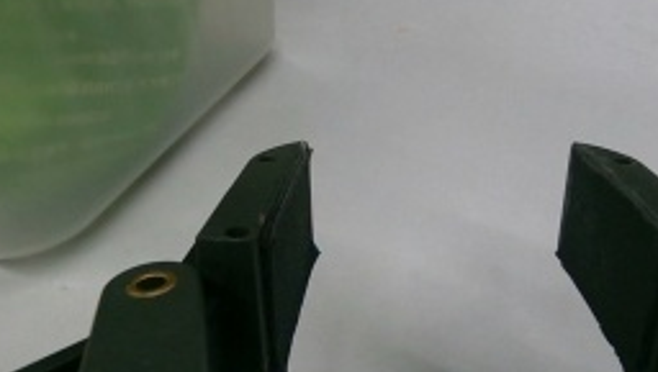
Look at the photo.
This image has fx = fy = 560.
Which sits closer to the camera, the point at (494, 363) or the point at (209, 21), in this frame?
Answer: the point at (494, 363)
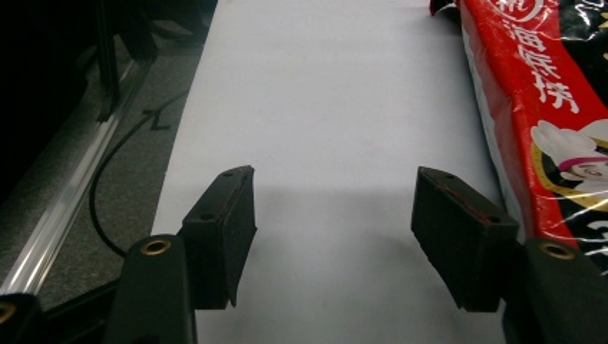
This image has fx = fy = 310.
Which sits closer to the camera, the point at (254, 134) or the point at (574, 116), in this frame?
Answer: the point at (574, 116)
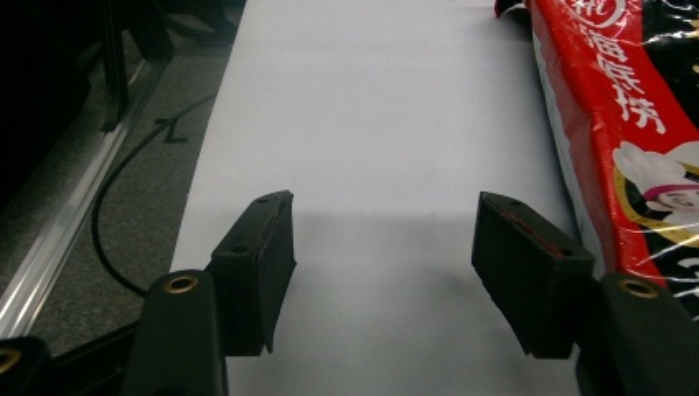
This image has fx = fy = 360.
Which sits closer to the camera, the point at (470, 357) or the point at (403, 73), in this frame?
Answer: the point at (470, 357)
